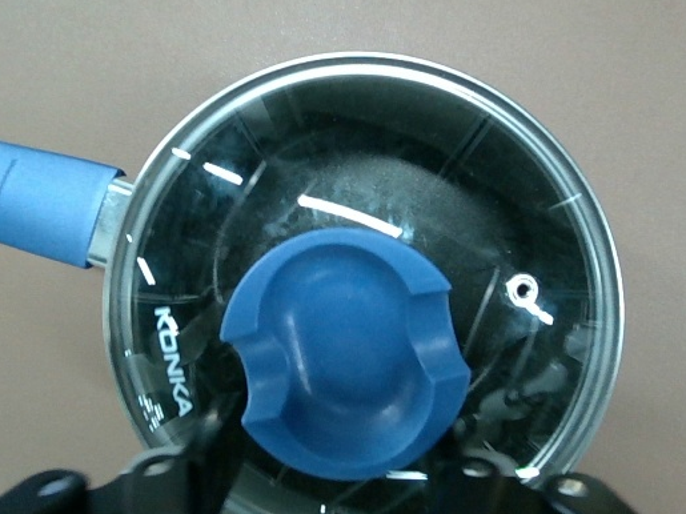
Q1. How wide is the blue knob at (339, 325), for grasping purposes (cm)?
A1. ~5.2 cm

